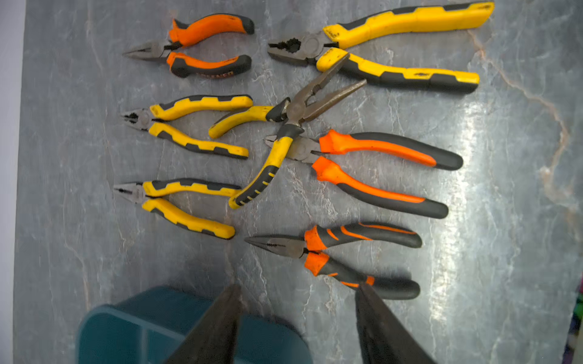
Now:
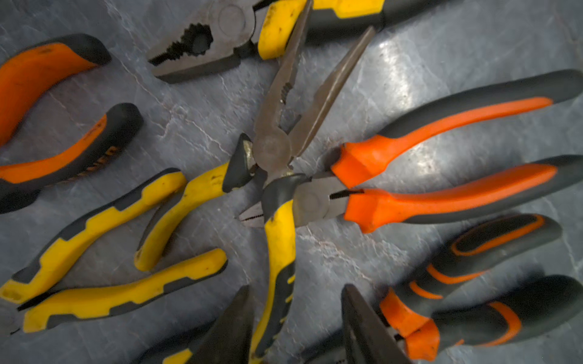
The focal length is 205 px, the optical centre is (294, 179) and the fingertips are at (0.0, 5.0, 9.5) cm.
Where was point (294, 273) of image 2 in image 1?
[274, 174]
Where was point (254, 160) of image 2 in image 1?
[286, 111]
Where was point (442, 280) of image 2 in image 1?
[343, 231]
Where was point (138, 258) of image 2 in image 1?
[212, 127]
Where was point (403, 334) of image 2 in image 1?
[308, 247]
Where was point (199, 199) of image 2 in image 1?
[253, 115]
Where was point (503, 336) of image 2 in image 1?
[357, 283]
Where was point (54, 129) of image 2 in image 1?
[212, 51]
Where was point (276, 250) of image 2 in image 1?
[272, 155]
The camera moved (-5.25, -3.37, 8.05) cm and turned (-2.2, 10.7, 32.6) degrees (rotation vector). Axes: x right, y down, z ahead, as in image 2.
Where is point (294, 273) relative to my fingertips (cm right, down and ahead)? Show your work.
In image 1: (274, 174)
Lens distortion: small
With the camera's turn undone = (274, 174) rotated by (2.2, -10.7, -32.6) degrees = (234, 189)
Disparity in y = 189 - 273 = -84 px
Pixels from centre = 189 - 179 = 10 px
Depth = (focal length * move down - pixels from centre * move ahead) / disparity = (205 * (-3.37) - 10 * 8.05) / (-84) = (-690.85 - 80.5) / (-84) = -771.35 / (-84) = 9.2 cm
Right of the camera ≈ 0.0 cm
Down from the camera ≈ 3.9 cm
Offset = (right, down, depth) - fingertips = (0.0, 3.9, 9.2) - (0.0, 5.0, 9.5) = (0.0, -1.1, -0.3) cm
Between the fingers? maybe
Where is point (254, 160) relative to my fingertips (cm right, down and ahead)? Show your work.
In image 1: (286, 111)
Lens distortion: small, but non-square pixels can throw off triangulation
Depth ≈ 9.4 cm
Right of the camera = (x - centre x) * depth / focal length = (254 - 294) * 9.4 / 205 = -1.8 cm
Down from the camera = (y - centre y) * depth / focal length = (160 - 179) * 9.4 / 205 = -0.9 cm
Offset = (right, down, depth) - fingertips = (-1.8, -0.9, 9.4) - (0.0, 5.0, 9.5) = (-1.8, -5.9, -0.1) cm
Between the fingers? no
